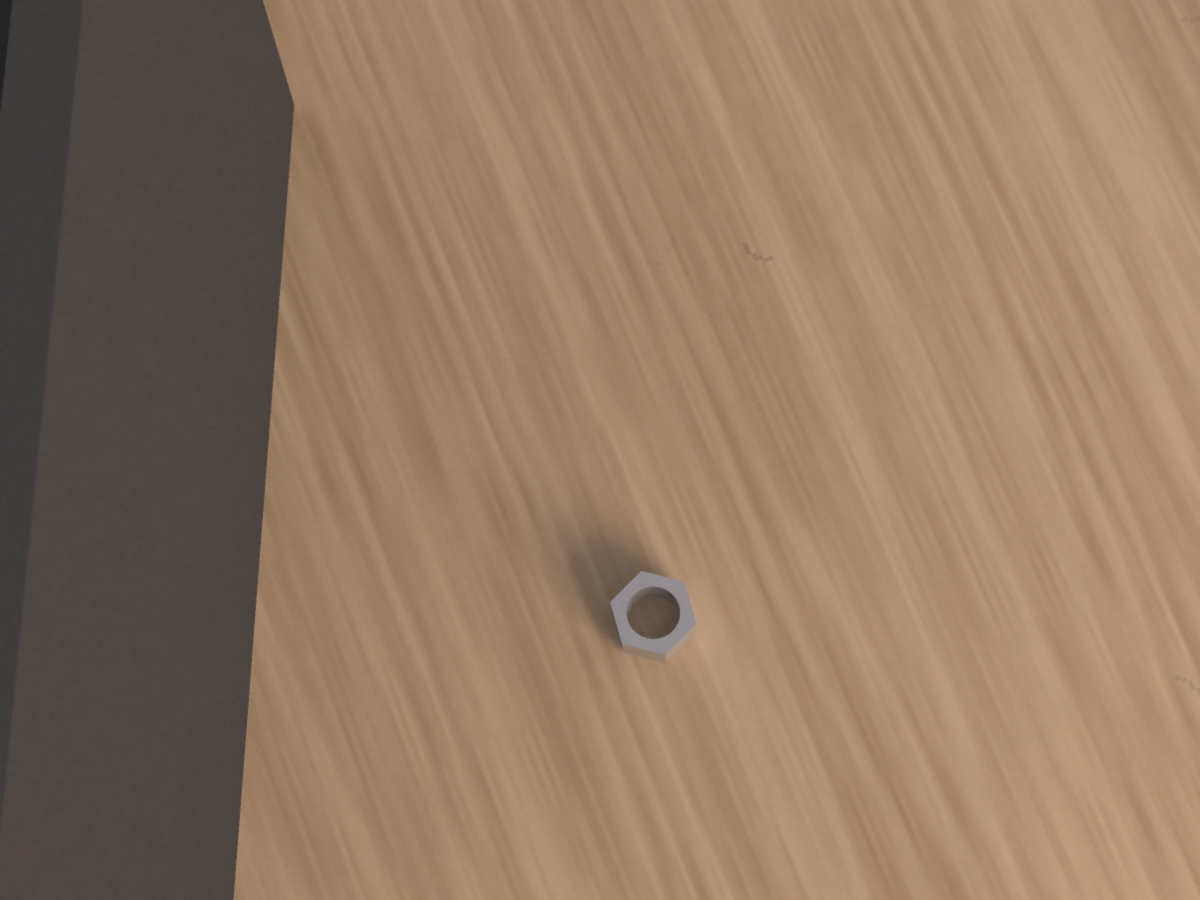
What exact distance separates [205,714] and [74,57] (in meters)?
0.137

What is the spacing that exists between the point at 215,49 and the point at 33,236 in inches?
4.23

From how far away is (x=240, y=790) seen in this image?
0.479 metres

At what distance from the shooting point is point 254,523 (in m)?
0.484

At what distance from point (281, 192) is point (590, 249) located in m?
0.055

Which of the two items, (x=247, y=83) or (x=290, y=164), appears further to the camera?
(x=290, y=164)

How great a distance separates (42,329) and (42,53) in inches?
1.32

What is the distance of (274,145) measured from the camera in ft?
1.614

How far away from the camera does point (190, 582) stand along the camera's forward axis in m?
0.423

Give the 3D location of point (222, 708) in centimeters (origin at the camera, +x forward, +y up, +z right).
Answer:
(45.7, -4.1, -5.9)

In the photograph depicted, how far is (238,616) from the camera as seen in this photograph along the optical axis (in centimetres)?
47.0

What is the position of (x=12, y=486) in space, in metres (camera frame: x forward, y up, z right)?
(0.319, -0.004, -0.065)

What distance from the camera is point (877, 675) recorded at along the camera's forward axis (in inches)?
19.05

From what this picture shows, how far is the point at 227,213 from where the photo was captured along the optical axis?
44.5 cm

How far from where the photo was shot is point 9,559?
1.038ft

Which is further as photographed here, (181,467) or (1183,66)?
(1183,66)

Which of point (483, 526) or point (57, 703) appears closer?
point (57, 703)
